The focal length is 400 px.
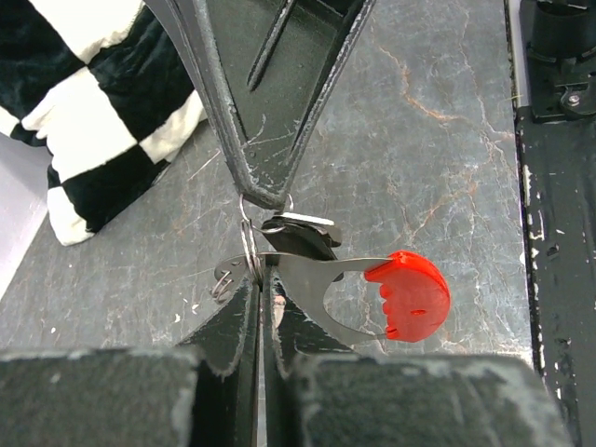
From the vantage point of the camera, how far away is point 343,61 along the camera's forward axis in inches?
5.20

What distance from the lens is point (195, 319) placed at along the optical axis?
0.449 metres

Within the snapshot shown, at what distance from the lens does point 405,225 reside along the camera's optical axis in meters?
0.421

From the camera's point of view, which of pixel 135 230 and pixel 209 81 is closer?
pixel 209 81

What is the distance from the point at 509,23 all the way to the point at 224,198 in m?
0.417

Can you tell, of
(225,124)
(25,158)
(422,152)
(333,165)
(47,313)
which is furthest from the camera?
(25,158)

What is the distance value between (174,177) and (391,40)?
368 mm

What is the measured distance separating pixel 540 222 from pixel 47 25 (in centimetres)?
59.7

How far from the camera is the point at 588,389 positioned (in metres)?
0.304

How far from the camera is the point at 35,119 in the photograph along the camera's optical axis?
1.707 feet

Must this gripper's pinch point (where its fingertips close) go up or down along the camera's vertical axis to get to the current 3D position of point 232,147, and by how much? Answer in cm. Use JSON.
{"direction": "up", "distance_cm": 4.2}

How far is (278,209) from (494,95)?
1.410 ft

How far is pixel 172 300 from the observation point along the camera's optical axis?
1.554 feet

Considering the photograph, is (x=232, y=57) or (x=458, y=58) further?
(x=458, y=58)

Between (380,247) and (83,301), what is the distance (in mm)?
398

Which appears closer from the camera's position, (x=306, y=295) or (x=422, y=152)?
(x=306, y=295)

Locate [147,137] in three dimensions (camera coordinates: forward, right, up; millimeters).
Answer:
(533, -205, 117)

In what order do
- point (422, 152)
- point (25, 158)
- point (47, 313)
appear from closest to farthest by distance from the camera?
point (422, 152), point (47, 313), point (25, 158)

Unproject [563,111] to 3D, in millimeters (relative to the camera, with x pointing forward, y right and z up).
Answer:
(413, 260, 110)

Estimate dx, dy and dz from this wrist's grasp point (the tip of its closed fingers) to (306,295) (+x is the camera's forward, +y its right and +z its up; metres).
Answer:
(0.007, 0.017, -0.009)

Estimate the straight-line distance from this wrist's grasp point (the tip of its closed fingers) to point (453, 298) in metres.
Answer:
0.270

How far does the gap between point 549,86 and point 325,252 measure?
411mm

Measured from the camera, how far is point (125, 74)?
50.2 cm

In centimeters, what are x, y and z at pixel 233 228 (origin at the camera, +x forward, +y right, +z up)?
(49.9, -8.2, -0.6)

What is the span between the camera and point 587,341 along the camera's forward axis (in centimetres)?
31.9

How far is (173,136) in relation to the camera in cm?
56.5

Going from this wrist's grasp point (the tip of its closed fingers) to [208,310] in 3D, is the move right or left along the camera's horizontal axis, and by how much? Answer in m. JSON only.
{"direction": "left", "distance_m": 0.089}
